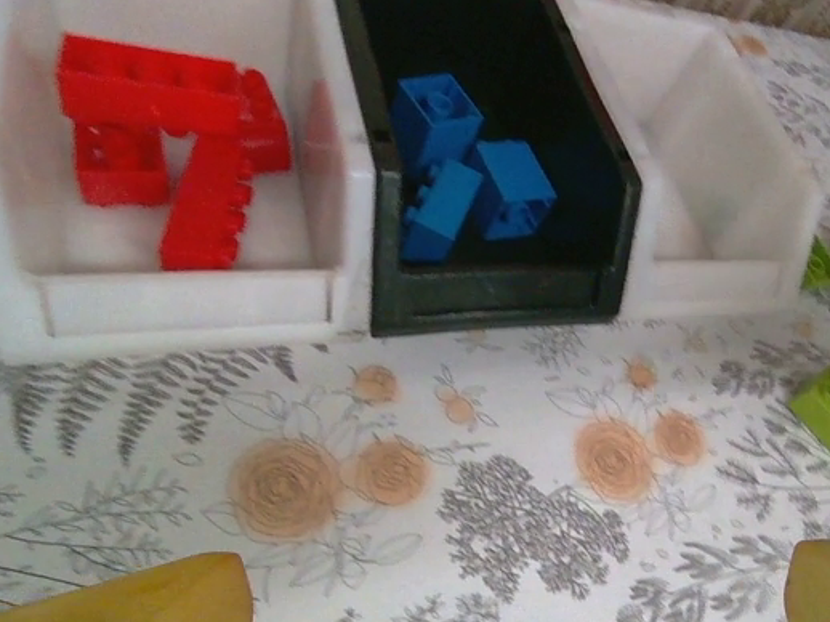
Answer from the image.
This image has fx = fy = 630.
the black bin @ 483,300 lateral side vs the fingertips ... Left.
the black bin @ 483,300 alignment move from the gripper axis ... Left 12 mm, down 27 mm.
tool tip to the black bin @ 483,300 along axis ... 184 mm.
